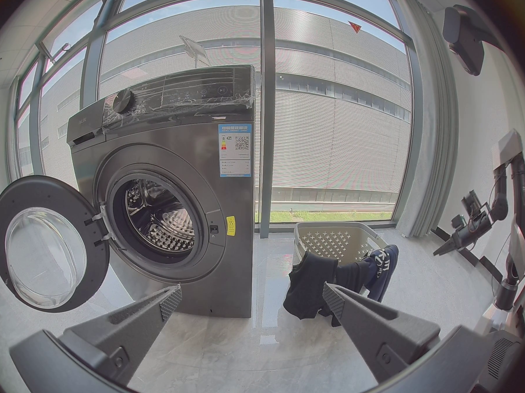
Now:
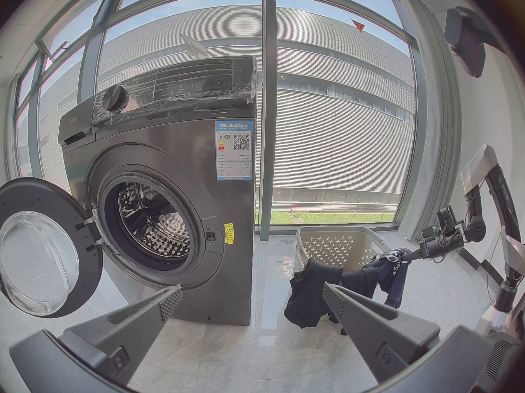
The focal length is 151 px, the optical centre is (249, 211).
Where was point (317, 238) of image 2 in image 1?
[315, 233]
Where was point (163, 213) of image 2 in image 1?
[167, 211]
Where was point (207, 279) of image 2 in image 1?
[210, 270]
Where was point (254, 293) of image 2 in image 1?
[254, 288]
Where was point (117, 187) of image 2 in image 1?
[126, 185]
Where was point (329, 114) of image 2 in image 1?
[326, 114]
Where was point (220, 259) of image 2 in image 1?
[223, 251]
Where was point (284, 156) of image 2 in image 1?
[284, 155]
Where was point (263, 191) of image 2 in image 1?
[262, 191]
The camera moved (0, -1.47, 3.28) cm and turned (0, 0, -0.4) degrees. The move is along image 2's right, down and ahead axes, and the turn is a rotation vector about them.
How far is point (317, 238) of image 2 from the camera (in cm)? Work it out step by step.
Match in image 1: (315, 233)
Lens distortion: small
Without the rotation = (315, 233) rotated by (0, 0, 0.4) degrees = (315, 233)
Disparity in y = 233 - 238 = -5 px, too small to triangulate
Estimated depth ~ 63.8 cm
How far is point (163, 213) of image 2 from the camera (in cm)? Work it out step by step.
Match in image 1: (167, 211)
Lens distortion: too large to triangulate
Estimated depth ~ 66.2 cm
